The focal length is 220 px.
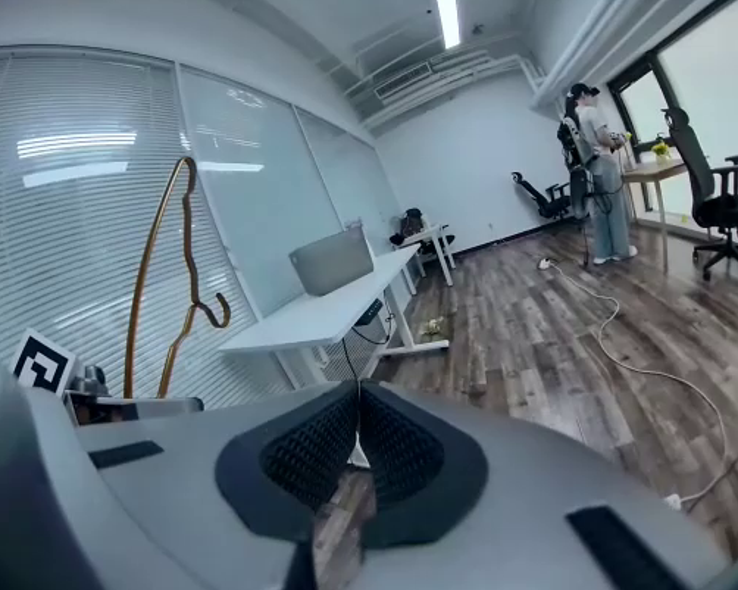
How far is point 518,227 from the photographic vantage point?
10.757ft

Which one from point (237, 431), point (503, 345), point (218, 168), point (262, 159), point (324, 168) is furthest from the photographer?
point (324, 168)

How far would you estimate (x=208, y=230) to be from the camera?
0.835 meters

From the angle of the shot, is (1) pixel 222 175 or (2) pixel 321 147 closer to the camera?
(1) pixel 222 175

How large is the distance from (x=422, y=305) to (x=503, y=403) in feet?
5.328

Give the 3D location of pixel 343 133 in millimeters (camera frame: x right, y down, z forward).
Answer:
(-318, -2042, 2367)

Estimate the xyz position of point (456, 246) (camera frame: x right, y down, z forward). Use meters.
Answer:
(1.558, -0.835, 3.739)

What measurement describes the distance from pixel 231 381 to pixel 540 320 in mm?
1903

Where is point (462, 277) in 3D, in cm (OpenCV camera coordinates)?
(123.8, -21.5, 283.0)

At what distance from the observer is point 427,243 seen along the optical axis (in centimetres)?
358.1

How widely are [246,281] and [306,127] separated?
163.1cm

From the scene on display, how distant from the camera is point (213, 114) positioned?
0.868 meters

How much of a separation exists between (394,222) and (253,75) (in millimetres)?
2538

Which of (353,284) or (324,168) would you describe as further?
(324,168)

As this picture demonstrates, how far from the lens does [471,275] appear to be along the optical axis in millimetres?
2759

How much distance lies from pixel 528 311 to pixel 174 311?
217.9 cm

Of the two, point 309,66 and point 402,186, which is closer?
point 309,66

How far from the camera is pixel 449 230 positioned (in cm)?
368.8

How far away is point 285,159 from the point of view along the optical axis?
136.6 centimetres

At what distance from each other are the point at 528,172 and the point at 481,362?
3.470 meters

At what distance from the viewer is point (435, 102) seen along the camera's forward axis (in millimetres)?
2971

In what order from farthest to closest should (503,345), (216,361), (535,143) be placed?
(535,143)
(503,345)
(216,361)

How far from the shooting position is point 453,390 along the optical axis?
1.241 metres
